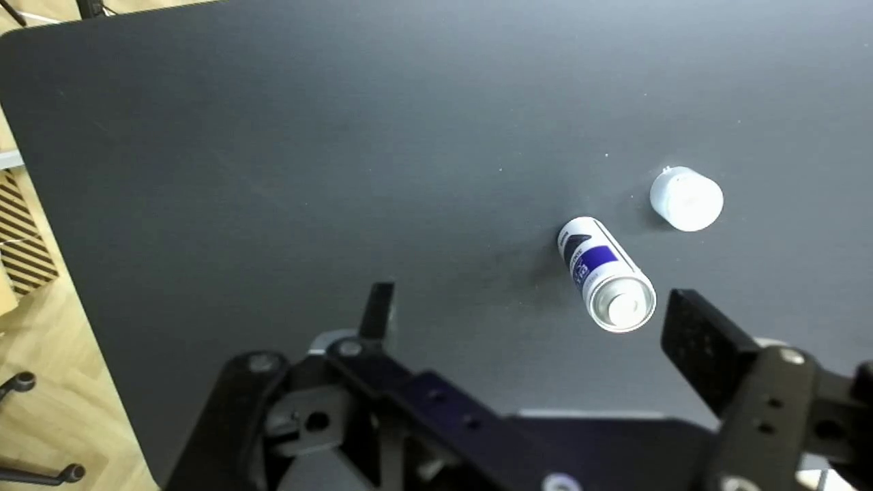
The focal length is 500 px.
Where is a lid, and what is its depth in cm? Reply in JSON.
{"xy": [687, 198], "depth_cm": 52.0}
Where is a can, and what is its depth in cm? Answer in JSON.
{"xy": [603, 273], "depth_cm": 47.1}
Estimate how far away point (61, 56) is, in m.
0.57
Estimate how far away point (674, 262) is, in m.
0.62
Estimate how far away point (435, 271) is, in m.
0.64
